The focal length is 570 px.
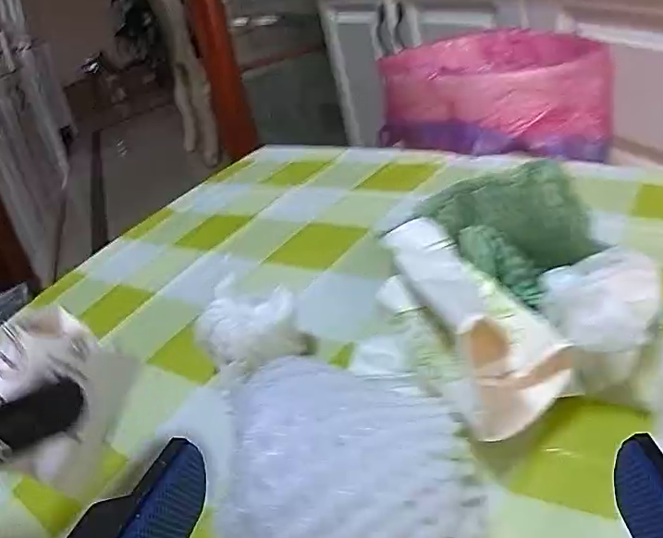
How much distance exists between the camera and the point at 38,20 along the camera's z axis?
4.489 meters

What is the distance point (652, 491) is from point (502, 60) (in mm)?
638

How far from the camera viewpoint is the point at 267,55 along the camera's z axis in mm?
1495

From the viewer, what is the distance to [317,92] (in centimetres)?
160.3

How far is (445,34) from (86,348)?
86.2cm

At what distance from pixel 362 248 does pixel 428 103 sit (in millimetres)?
186

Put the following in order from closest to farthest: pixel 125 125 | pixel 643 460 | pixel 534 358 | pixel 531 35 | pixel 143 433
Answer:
pixel 643 460 < pixel 534 358 < pixel 143 433 < pixel 531 35 < pixel 125 125

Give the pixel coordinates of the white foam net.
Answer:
(341, 499)

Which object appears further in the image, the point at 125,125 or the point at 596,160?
the point at 125,125

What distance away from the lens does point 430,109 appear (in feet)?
1.631

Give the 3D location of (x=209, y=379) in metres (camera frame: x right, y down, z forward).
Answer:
(-0.067, 0.058, 0.300)

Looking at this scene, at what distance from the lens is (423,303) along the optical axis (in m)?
0.225

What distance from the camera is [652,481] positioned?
88 millimetres

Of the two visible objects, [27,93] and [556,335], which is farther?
[27,93]

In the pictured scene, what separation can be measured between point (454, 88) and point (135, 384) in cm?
34.7

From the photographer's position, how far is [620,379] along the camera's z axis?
211 millimetres

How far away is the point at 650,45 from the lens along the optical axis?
20.79 inches

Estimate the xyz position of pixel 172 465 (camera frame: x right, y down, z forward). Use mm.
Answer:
(-32, 38, 104)
